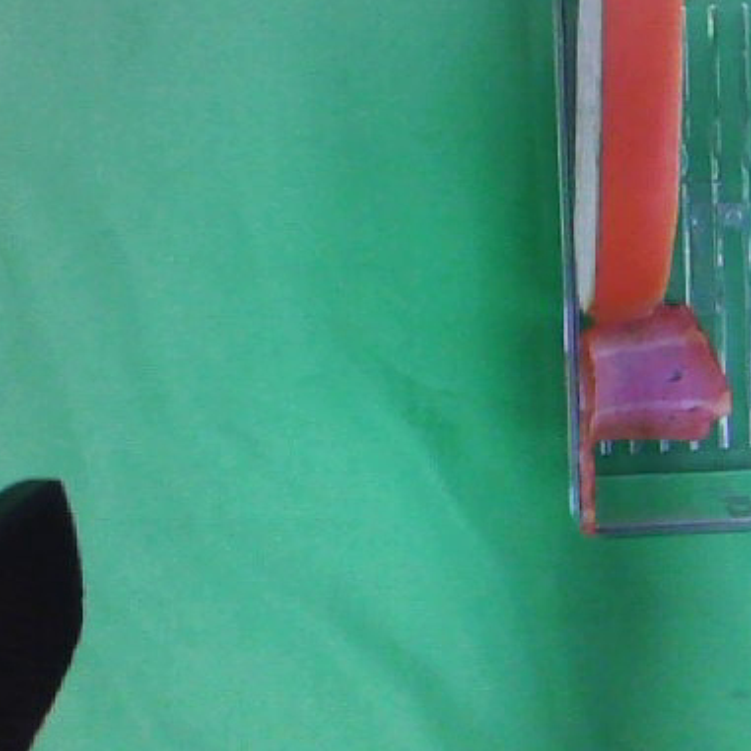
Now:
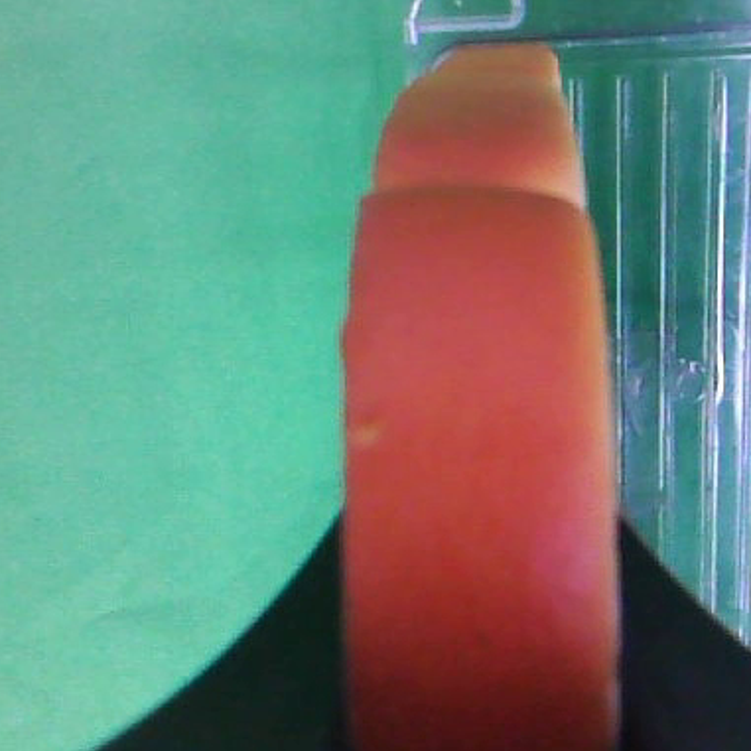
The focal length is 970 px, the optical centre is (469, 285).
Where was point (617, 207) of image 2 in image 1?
hidden
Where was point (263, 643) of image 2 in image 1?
on the gripper
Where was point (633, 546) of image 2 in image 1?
on the gripper
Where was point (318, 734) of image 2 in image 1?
on the gripper
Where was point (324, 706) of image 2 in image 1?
on the gripper
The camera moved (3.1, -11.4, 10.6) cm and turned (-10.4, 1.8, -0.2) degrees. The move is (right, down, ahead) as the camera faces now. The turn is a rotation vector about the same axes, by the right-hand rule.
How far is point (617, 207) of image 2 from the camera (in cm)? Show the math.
Match in image 1: hidden, so can't triangulate
Depth ≈ 23.8 cm
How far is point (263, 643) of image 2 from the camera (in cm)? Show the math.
Match in image 1: it moves with the camera, so can't triangulate
Depth ≈ 8.1 cm
